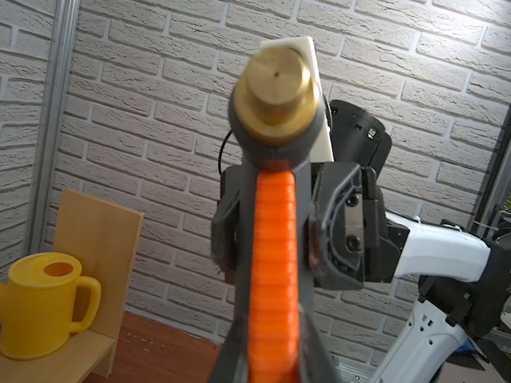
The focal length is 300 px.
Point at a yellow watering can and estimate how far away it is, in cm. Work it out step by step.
Position in the image: (36, 305)
Opposite edges: (20, 258), (63, 344)
Size in the image = sqrt((63 - 20)^2 + (344 - 258)^2) = 96 px
Physical size: about 14.6 cm
Distance from the camera = focal length * physical size / size in the image = 300 * 14.6 / 96 = 45.6 cm
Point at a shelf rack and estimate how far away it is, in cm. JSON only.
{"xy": [98, 240], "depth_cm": 51.3}
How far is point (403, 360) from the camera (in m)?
0.432
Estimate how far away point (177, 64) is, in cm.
68.6
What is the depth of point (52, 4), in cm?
66.7
